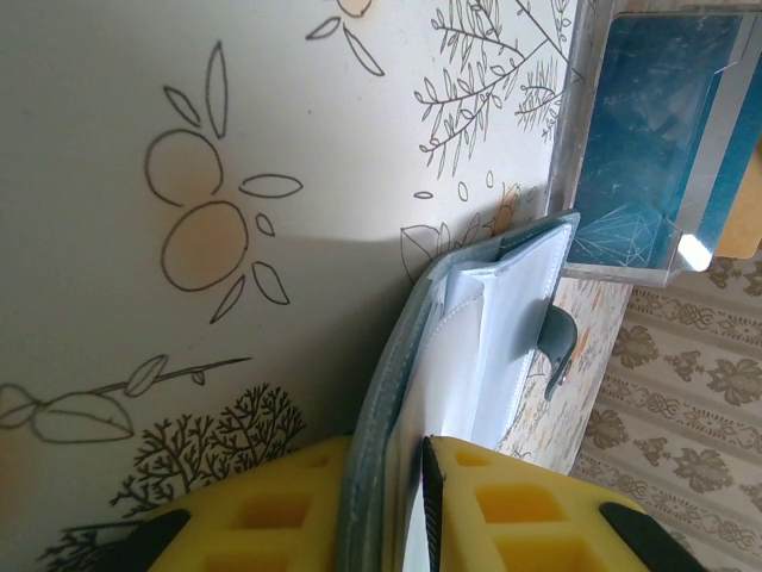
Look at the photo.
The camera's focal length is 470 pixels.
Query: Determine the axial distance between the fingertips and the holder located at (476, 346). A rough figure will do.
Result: 4 cm
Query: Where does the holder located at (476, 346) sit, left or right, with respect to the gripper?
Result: Right
